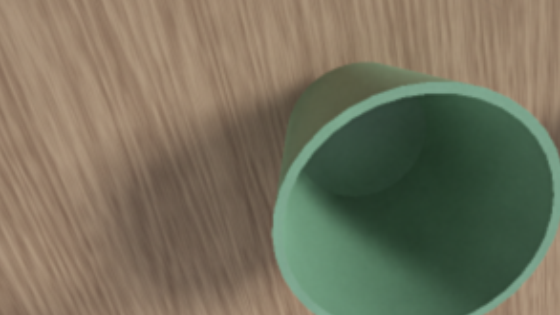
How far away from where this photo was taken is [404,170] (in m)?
0.250

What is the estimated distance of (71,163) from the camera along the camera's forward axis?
0.237 meters

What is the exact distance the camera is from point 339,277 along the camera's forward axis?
202 millimetres

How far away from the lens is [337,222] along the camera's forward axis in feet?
0.761

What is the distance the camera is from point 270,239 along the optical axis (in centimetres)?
26.0

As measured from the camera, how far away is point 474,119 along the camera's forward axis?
19.8cm

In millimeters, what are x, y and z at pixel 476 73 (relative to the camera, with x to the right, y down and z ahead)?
(77, -32, 241)

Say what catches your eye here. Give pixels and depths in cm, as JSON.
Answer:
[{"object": "cup", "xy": [411, 201], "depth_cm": 23.8}]

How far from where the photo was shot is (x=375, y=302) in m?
0.197

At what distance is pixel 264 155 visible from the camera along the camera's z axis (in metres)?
0.245
